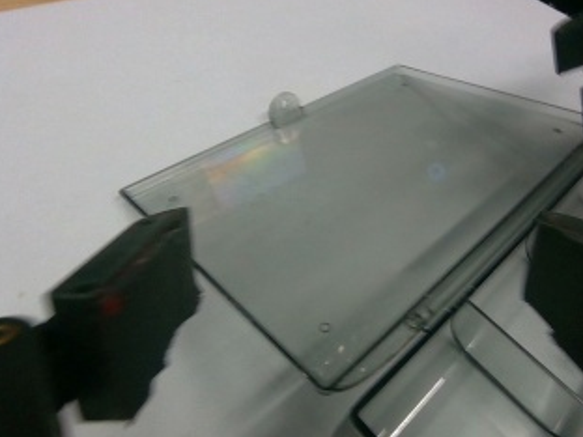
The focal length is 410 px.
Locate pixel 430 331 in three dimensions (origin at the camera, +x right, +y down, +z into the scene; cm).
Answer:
(3.7, 3.0, 10.5)

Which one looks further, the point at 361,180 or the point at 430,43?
the point at 430,43

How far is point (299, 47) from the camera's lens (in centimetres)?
26.4

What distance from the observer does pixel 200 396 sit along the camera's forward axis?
0.436 ft

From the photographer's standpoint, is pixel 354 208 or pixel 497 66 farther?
pixel 497 66

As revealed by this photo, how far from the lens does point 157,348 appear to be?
7.9cm

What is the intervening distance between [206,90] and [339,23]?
0.124 metres

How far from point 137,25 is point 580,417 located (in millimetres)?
302

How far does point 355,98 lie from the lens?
0.237 metres

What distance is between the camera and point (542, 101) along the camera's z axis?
0.842 feet

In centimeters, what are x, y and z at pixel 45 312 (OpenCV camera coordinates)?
(-8.4, 3.2, 14.6)

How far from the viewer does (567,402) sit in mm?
137

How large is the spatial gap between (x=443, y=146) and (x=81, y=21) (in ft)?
0.753

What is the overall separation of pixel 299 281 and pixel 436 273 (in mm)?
58

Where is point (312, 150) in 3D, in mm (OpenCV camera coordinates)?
(11, -35, 207)

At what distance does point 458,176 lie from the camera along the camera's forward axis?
205 mm

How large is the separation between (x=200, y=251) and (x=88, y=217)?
0.048 meters

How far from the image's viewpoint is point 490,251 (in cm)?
12.2

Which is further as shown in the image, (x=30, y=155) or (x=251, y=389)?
(x=30, y=155)

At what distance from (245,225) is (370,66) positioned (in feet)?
0.492

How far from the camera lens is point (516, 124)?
0.781ft

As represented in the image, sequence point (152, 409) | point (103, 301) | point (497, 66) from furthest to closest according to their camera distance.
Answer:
point (497, 66) → point (152, 409) → point (103, 301)

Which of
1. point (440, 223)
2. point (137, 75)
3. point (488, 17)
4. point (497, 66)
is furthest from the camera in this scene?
point (488, 17)
